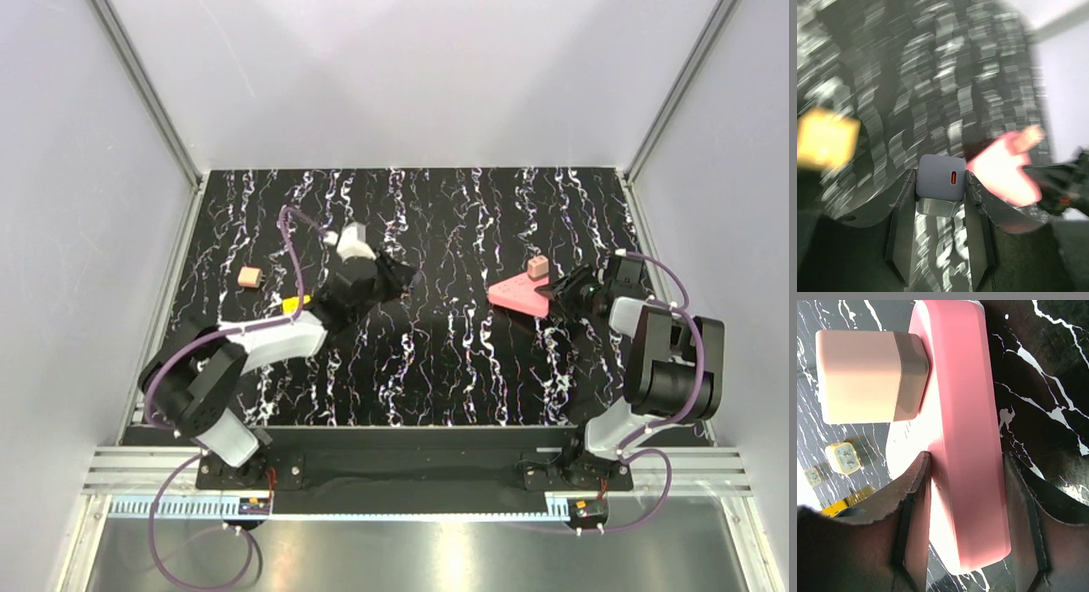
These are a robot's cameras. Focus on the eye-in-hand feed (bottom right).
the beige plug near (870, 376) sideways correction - 4.2 centimeters to the left
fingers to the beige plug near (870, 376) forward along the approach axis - 0.9 centimeters
